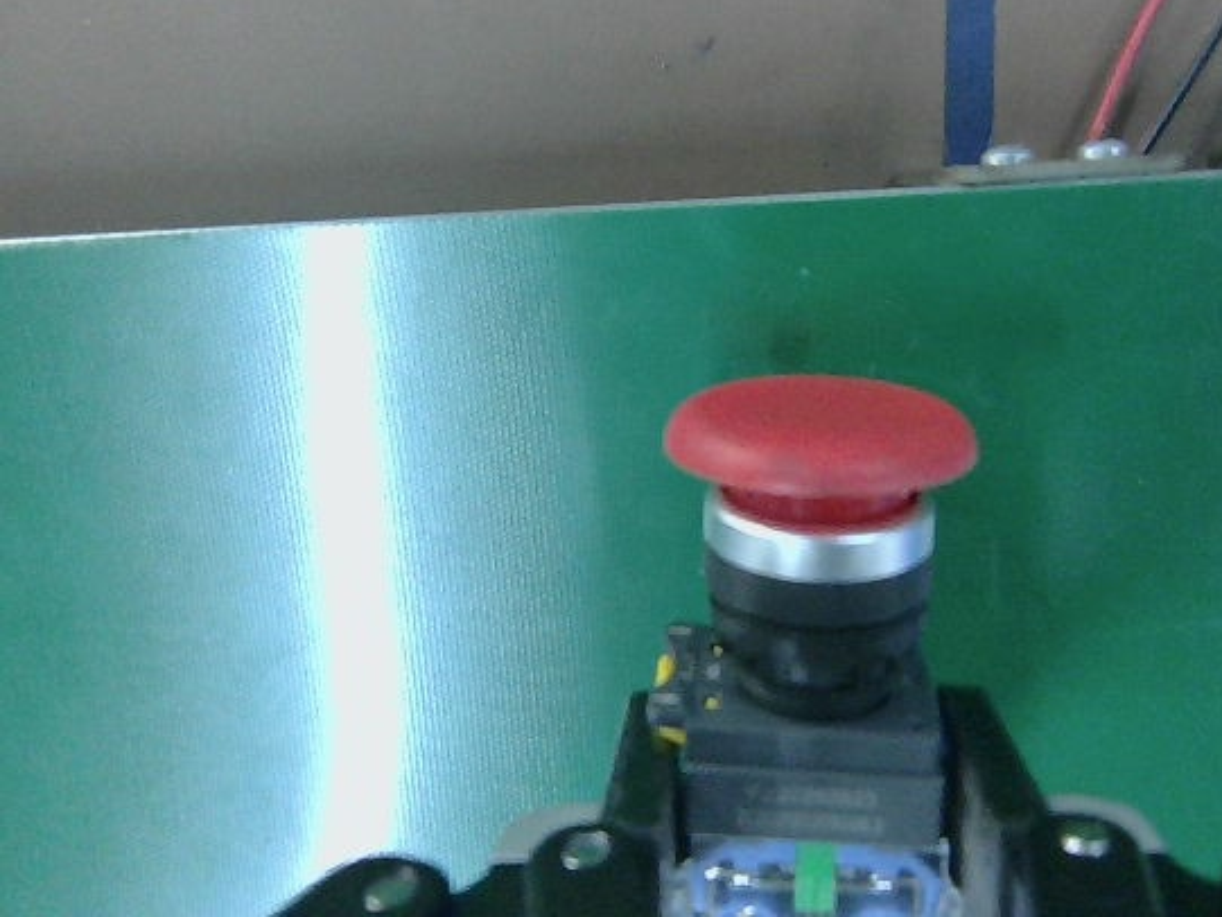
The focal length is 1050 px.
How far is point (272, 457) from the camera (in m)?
0.17
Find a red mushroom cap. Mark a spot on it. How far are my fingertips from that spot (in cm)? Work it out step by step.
Where the fingertips would meet: at (804, 753), depth ≈ 16.0 cm
Red mushroom cap: at (818, 439), depth ≈ 13.4 cm
Forward = object depth - fingertip depth = 13.4 - 16.0 = -2.6 cm
Right of the fingertips ≈ 0.0 cm
Down from the fingertips ≈ -4.9 cm
Straight-line distance = sqrt(forward^2 + right^2 + down^2) = sqrt((-2.6)^2 + 0.0^2 + (-4.9)^2) = 5.5 cm
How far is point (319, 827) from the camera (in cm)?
18.3
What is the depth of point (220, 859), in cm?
18.5
